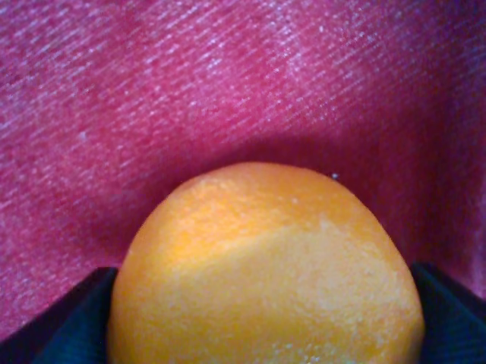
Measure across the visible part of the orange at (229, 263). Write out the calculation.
True span ~ 5.8 cm
Edges: (123, 263), (405, 263)
Span in the image = 405 - 123 = 282 px
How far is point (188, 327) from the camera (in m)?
0.081
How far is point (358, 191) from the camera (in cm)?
13.5
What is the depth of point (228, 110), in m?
0.120
